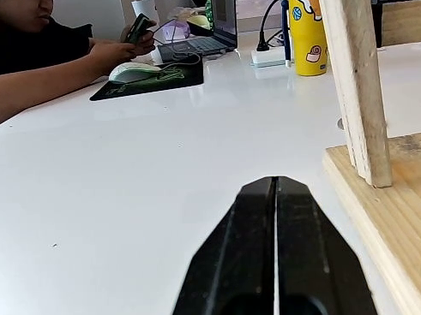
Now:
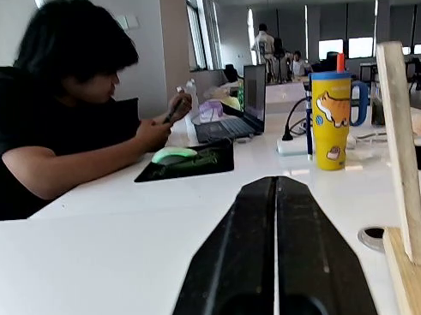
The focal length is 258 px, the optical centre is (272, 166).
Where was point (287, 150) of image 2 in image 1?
[263, 60]
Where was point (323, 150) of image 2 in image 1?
[302, 52]
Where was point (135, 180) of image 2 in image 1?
[92, 98]
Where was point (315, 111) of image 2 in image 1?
[291, 4]
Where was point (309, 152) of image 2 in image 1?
[287, 58]
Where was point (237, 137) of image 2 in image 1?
[208, 54]
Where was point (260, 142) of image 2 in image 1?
[233, 58]
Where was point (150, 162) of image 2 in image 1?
[107, 81]
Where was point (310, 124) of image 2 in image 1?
[287, 23]
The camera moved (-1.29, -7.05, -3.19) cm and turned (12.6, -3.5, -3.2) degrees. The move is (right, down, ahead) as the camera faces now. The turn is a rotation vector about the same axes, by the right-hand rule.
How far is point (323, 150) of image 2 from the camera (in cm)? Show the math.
Same point in image 1: (302, 52)
Lens distortion: small
Corrected for the turn = (302, 52) rotated by (-12.6, 3.5, 3.2) degrees = (320, 116)
Shift in y = 116 - 150 = -34 px
Pixels from centre = 116 - 166 = -50 px
Depth = (focal length × move down - pixels from centre × move ahead) / shift = (258 × (-7.05) - (-50) × (-3.19)) / (-34) = (-1818.9 - 159.5) / (-34) = -1978.4 / (-34) = 58.2 cm
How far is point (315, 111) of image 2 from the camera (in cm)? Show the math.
Same point in image 1: (291, 4)
Lens distortion: small
Corrected for the turn = (291, 4) rotated by (-12.6, 3.5, 3.2) degrees = (311, 75)
Shift in y = 75 - 111 = -36 px
Pixels from centre = 75 - 166 = -91 px
Depth = (focal length × move down - pixels from centre × move ahead) / shift = (258 × (-7.05) - (-91) × (-3.19)) / (-36) = (-1818.9 - 290.29) / (-36) = -2109.19 / (-36) = 58.6 cm
